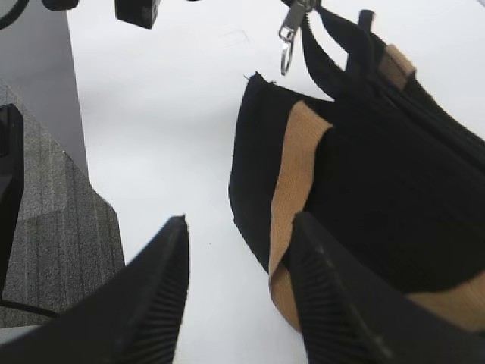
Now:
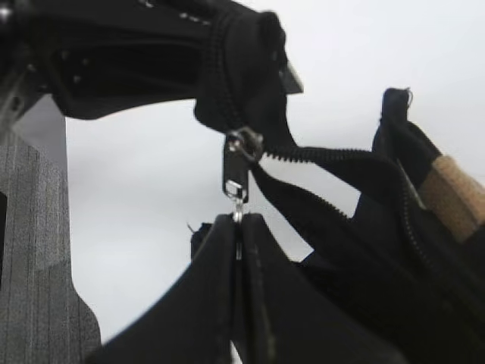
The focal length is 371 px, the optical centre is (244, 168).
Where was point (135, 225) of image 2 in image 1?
[149, 142]
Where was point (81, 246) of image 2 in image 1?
[101, 156]
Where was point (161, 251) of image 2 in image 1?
[173, 160]
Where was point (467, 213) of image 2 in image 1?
[403, 72]
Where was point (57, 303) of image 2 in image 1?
[21, 259]
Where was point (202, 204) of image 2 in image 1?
[207, 128]
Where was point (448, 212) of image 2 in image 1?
[394, 76]
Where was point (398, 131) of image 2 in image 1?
[370, 32]
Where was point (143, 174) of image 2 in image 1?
[155, 104]
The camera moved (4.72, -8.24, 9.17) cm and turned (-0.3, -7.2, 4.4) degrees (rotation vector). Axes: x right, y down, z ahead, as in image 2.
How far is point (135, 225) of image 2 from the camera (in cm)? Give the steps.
In image 1: (149, 142)
Lens distortion: small
Corrected for the turn = (149, 142) rotated by (0.3, 7.2, -4.4) degrees = (196, 146)
Shift in y = 146 − 225 = -79 px
Pixels from centre = 146 − 168 = -22 px
Depth = (focal length × move down − pixels from centre × move ahead) / shift = (371 × (-8.24) − (-22) × 9.17) / (-79) = (-3057.04 − (-201.74)) / (-79) = -2855.3 / (-79) = 36.1 cm
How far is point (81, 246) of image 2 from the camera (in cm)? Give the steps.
In image 1: (101, 156)
Lens distortion: small
Corrected for the turn = (101, 156) rotated by (0.3, 7.2, -4.4) degrees = (152, 163)
Shift in y = 163 − 246 = -83 px
Pixels from centre = 163 − 168 = -5 px
Depth = (focal length × move down − pixels from centre × move ahead) / shift = (371 × (-8.24) − (-5) × 9.17) / (-83) = (-3057.04 − (-45.85)) / (-83) = -3011.19 / (-83) = 36.3 cm
